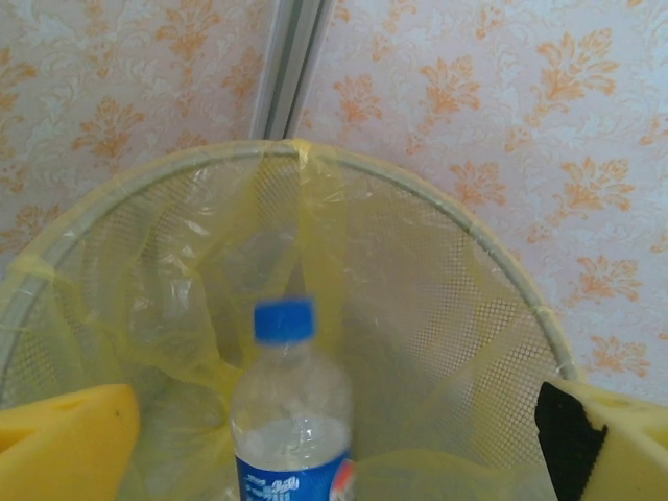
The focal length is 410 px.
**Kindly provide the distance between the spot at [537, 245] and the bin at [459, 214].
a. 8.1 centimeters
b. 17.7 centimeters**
b

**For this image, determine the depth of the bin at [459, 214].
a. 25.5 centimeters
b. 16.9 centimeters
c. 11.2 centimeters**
a

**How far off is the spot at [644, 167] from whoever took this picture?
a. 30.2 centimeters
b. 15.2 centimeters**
a

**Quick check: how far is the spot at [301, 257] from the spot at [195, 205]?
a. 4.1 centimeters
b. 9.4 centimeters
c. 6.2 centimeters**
b

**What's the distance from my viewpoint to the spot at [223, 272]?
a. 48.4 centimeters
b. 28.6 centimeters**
b

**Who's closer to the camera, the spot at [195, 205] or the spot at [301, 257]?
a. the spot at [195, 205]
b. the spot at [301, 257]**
a

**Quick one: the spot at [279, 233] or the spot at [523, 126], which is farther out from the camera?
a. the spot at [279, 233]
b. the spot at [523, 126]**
b

